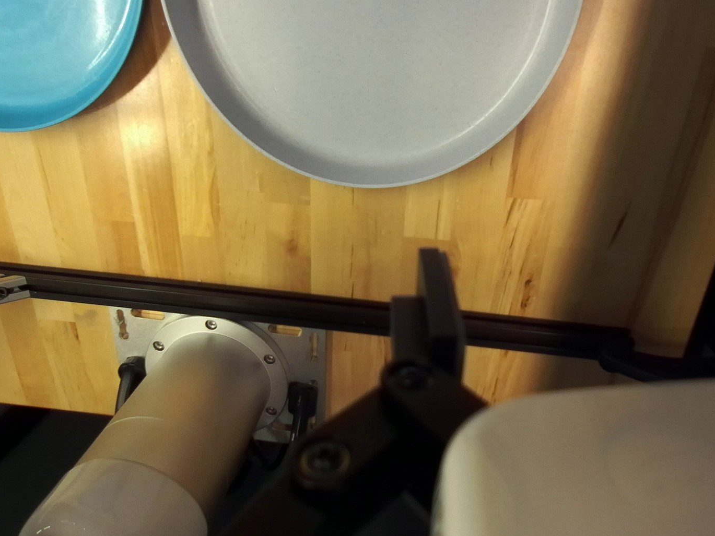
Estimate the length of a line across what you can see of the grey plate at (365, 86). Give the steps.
Physical size ≈ 21.4 cm
Edges: (206, 93), (541, 93)
Size in pixels = 541 - 206 = 335 px
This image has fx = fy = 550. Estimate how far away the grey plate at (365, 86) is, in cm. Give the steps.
Depth = focal length · physical size / size in pixels = 550 · 21.4 / 335 = 35.1 cm
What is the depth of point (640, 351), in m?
0.44
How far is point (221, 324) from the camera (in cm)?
45.8
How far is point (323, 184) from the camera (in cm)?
40.5
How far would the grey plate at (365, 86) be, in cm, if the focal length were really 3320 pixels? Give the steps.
Depth = focal length · physical size / size in pixels = 3320 · 21.4 / 335 = 212.1 cm
